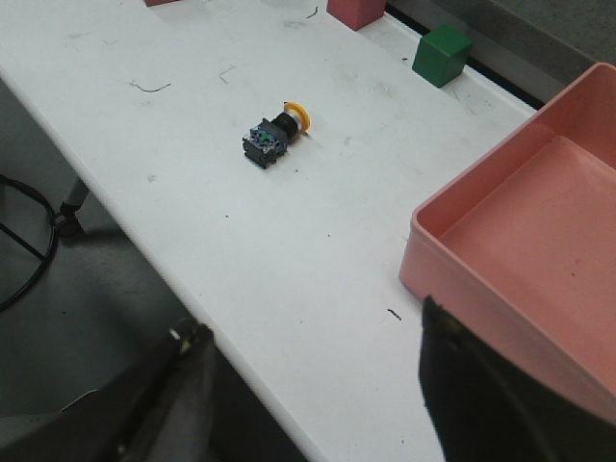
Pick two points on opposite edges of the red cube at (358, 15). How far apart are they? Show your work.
Actual size ≈ 6.8 cm
Endpoints: (333, 15), (381, 15)
Apparent size = 381 - 333 = 48 px
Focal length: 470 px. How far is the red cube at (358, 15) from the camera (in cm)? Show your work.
Depth = focal length × actual size / apparent size = 470 × 6.8 / 48 = 66.6 cm
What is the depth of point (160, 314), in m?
1.235
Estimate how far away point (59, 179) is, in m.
1.437
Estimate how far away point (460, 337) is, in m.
0.095
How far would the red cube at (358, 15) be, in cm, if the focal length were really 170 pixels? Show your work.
Depth = focal length × actual size / apparent size = 170 × 6.8 / 48 = 24.1 cm
